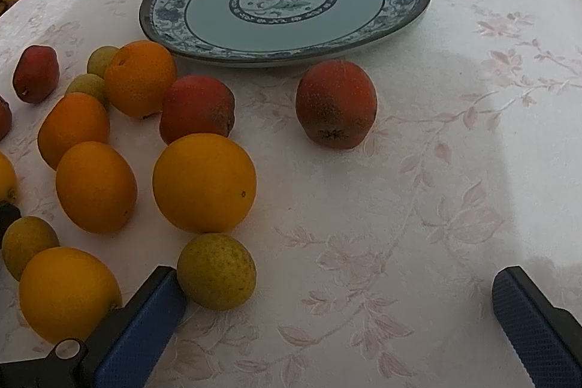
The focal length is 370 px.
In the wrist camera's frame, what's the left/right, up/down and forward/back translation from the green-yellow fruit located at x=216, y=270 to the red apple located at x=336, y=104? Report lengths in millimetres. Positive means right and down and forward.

[34, -51, 29]

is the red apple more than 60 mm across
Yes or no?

no

